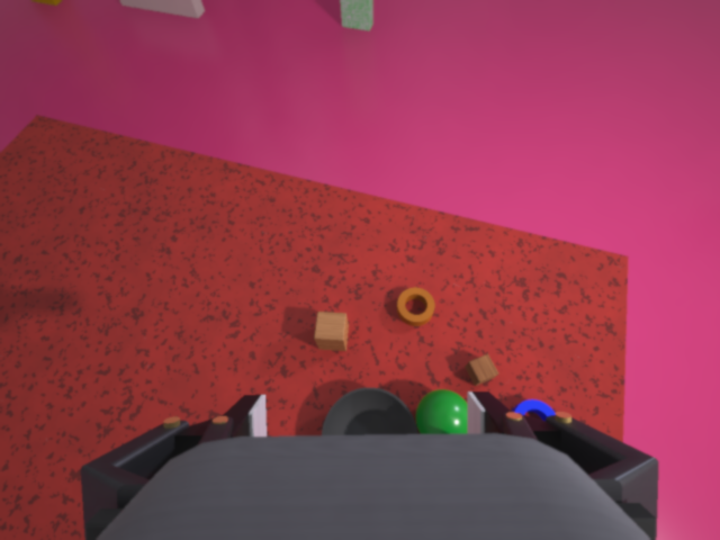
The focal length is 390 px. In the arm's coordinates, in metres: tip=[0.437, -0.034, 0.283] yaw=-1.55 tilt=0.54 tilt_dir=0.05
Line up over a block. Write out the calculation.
Block: pixel (331, 331)
Going straight down, the gripper lands at: (373, 454)
Error right in the picture ~ -0.050 m
Error up in the picture ~ 0.143 m
Picture right, in the arm's axes = (cos(yaw), sin(yaw)) = (cos(-1.55), sin(-1.55)) = (0.021, -1.000)
Picture up, in the arm's axes = (-sin(yaw), cos(yaw)) = (1.000, 0.021)
Move = error right * picture right + error up * picture up = -0.050 * (0.021, -1.000) + 0.143 * (1.000, 0.021) = (0.142, 0.053) m
Goal = tip + move = (0.437, -0.034) + (0.142, 0.053) = (0.579, 0.019) m
Distance to move = sqrt(0.142**2 + 0.053**2) = 0.152 m
Lined up before moving (within 0.02 m)? 0.152 >= 0.02, so no
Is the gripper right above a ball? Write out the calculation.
Ball: pixel (442, 413)
Going straight down, the gripper lands at: (373, 454)
Error right in the picture ~ 0.080 m
Error up in the picture ~ 0.038 m
Picture right, in the arm's axes = (cos(yaw), sin(yaw)) = (cos(-1.55), sin(-1.55)) = (0.021, -1.000)
Picture up, in the arm's axes = (-sin(yaw), cos(yaw)) = (1.000, 0.021)
Move = error right * picture right + error up * picture up = 0.080 * (0.021, -1.000) + 0.038 * (1.000, 0.021) = (0.040, -0.079) m
Goal = tip + move = (0.437, -0.034) + (0.040, -0.079) = (0.477, -0.113) m
Distance to move = sqrt(0.040**2 + (-0.079)**2) = 0.089 m
Lined up (within 0.02 m)? 0.089 >= 0.02, so no
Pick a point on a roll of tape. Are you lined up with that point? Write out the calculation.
Roll of tape: pixel (423, 298)
Going straight down, the gripper lands at: (373, 454)
Error right in the picture ~ 0.078 m
Error up in the picture ~ 0.201 m
Picture right, in the arm's axes = (cos(yaw), sin(yaw)) = (cos(-1.55), sin(-1.55)) = (0.021, -1.000)
Picture up, in the arm's axes = (-sin(yaw), cos(yaw)) = (1.000, 0.021)
Move = error right * picture right + error up * picture up = 0.078 * (0.021, -1.000) + 0.201 * (1.000, 0.021) = (0.203, -0.074) m
Goal = tip + move = (0.437, -0.034) + (0.203, -0.074) = (0.640, -0.108) m
Distance to move = sqrt(0.203**2 + (-0.074)**2) = 0.216 m
Lined up (within 0.02 m)? 0.216 >= 0.02, so no
